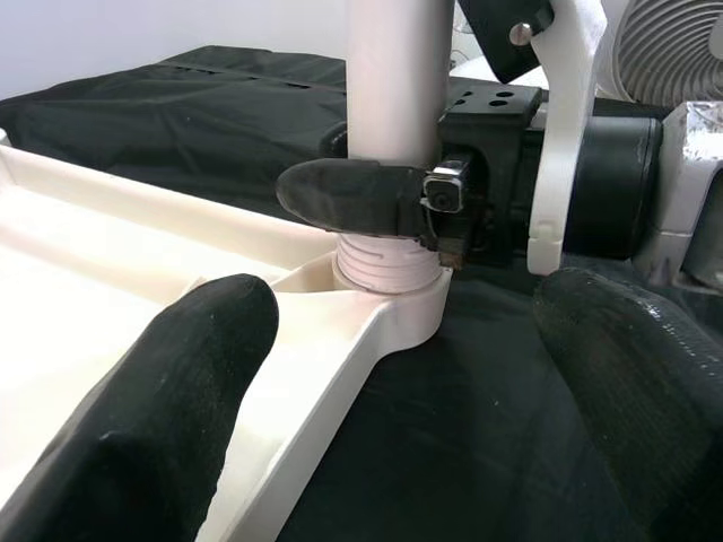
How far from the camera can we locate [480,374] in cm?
19.0

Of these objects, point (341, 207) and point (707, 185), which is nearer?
point (707, 185)

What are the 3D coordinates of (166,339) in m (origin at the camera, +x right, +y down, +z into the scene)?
(-0.030, 0.010, 0.068)

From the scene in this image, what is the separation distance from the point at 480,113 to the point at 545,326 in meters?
0.076

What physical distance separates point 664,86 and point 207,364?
0.509 metres

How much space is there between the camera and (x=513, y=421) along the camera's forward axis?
0.566 feet

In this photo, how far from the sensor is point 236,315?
0.082m

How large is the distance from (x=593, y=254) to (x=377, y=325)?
0.266ft

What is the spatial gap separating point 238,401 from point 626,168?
0.400ft

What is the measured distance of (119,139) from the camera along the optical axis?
0.337 meters

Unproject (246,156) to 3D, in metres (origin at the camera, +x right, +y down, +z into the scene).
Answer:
(-0.086, -0.081, 0.330)

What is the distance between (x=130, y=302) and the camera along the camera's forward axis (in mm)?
223

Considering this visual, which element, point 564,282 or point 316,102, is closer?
point 564,282

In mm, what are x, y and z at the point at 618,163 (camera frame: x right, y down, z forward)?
(73, -31, 133)

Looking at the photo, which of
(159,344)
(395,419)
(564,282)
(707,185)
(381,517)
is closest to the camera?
(159,344)

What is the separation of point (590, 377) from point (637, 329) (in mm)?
13

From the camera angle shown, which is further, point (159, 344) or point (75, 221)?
point (75, 221)

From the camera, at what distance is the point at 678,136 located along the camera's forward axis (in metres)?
0.126

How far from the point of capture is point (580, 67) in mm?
122

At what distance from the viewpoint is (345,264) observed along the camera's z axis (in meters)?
0.192

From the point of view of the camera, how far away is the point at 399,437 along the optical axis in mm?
169

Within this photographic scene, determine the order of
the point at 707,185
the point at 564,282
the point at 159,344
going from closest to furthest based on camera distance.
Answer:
the point at 159,344 < the point at 564,282 < the point at 707,185

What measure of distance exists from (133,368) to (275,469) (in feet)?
0.269
